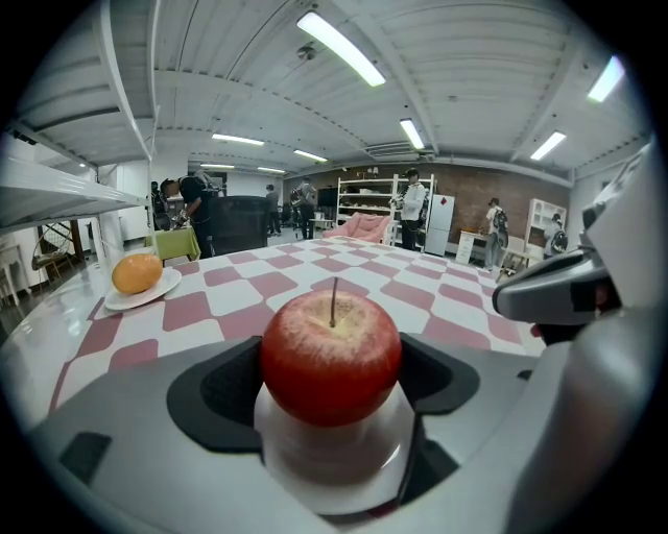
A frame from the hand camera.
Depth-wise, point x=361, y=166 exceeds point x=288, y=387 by 4.42 meters.
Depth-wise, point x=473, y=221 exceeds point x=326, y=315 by 3.02 meters.
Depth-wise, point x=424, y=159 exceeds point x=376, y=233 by 1.58 meters.
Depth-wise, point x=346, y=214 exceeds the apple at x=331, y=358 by 4.87 meters.
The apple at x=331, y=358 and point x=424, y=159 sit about 5.02 meters from each other.
